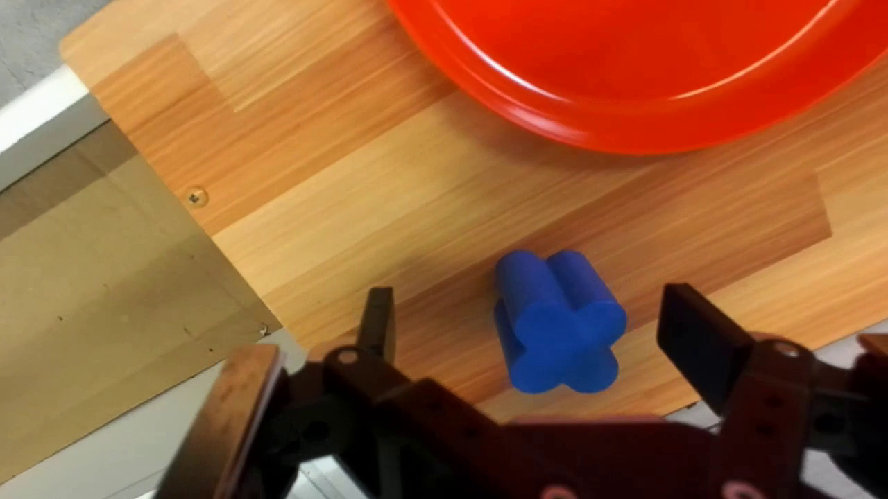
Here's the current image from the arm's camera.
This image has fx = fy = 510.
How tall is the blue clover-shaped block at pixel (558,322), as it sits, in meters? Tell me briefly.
Its top is 0.044 m up.
